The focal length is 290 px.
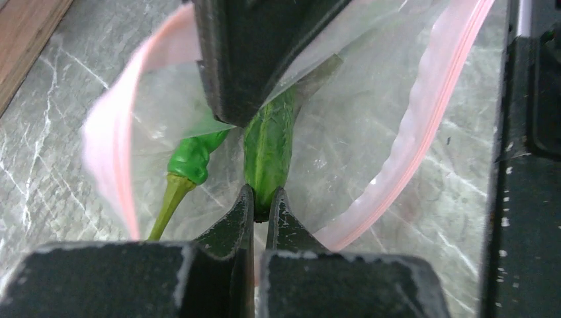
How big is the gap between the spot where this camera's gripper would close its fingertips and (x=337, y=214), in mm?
67

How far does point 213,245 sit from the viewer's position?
0.08 metres

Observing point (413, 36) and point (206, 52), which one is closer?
point (206, 52)

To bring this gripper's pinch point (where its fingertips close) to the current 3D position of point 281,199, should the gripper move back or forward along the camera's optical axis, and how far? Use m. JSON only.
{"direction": "back", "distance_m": 0.027}

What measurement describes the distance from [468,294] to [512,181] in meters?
0.08

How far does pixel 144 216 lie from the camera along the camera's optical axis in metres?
0.21

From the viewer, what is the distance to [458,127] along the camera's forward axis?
0.21m

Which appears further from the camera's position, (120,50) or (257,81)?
(120,50)

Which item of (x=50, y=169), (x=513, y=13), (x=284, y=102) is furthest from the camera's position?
(x=513, y=13)

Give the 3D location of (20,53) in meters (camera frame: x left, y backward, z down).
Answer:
(0.259, -0.282, -0.106)

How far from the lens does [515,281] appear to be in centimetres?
16.6

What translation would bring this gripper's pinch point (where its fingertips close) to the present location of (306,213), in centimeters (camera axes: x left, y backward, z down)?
(-2.5, -4.8, 1.9)

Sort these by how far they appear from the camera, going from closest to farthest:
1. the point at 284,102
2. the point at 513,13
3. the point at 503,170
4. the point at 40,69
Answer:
the point at 284,102, the point at 503,170, the point at 513,13, the point at 40,69

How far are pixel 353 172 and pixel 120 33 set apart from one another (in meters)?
0.28

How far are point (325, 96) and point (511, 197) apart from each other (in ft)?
0.49

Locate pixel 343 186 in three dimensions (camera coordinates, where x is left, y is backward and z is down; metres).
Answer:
(-0.045, -0.203, 0.018)

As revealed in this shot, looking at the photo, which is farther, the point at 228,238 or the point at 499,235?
the point at 499,235

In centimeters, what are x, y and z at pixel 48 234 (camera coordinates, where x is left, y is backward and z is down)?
(17.0, -20.8, 5.4)

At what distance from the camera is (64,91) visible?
27.1cm

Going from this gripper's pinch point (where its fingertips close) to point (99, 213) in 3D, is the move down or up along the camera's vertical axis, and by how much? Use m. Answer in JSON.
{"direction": "down", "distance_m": 0.022}

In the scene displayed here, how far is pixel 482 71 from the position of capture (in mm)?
236

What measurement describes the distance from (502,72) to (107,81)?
0.35 meters

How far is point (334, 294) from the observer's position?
31 mm

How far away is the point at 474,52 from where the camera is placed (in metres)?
0.25

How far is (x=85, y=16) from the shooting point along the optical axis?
0.32m

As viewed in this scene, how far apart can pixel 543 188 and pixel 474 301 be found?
0.300 feet

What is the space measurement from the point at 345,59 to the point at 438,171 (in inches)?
4.92
